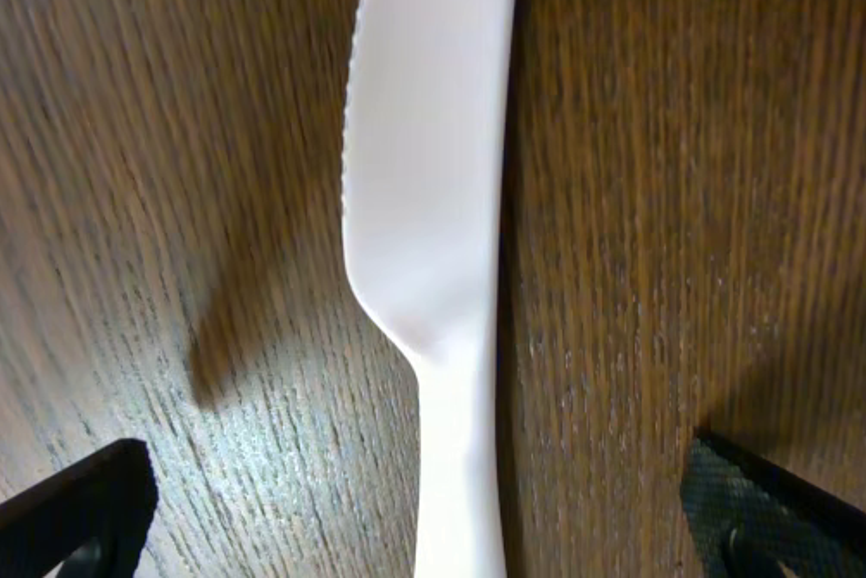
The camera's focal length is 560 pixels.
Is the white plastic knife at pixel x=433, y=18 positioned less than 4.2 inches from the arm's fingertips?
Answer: Yes
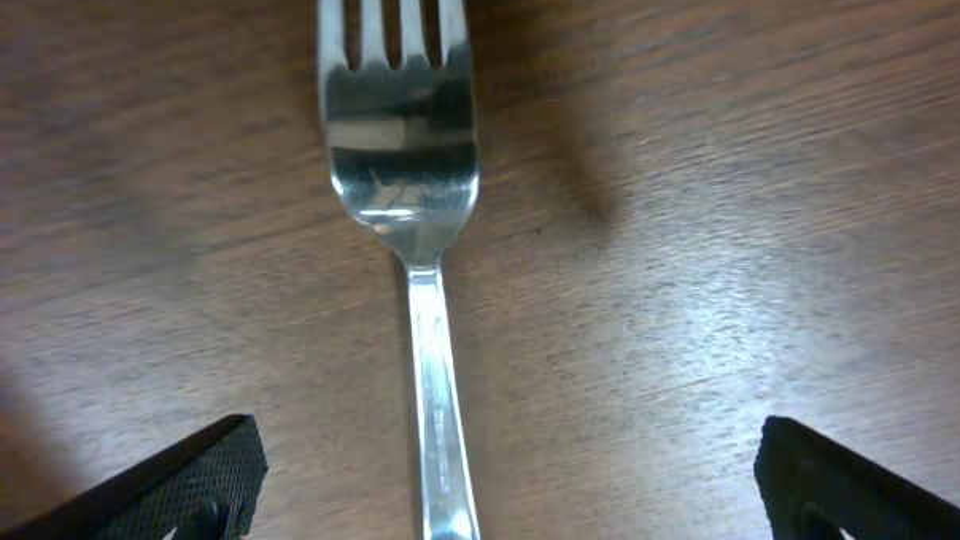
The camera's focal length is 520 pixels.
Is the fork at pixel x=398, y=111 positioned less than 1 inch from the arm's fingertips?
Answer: No
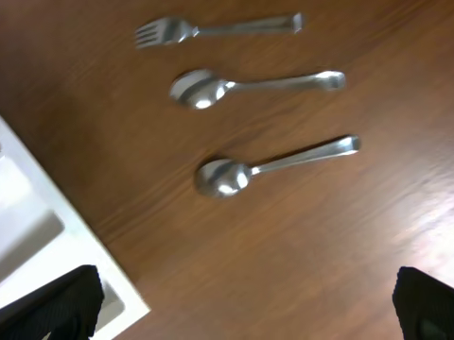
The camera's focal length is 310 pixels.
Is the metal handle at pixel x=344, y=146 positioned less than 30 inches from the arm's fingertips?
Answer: Yes
